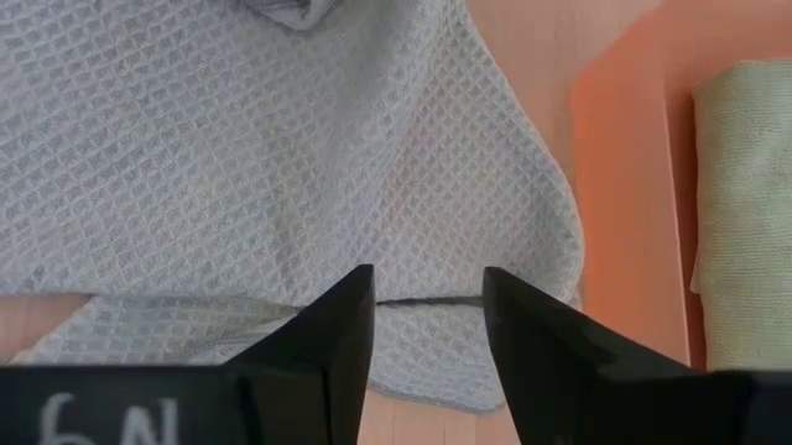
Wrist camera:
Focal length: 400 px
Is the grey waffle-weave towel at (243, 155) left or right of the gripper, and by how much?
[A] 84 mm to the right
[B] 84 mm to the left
[B]
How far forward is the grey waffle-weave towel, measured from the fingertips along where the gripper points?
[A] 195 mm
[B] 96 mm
[B]
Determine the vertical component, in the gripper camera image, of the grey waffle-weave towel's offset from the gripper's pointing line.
19 mm up
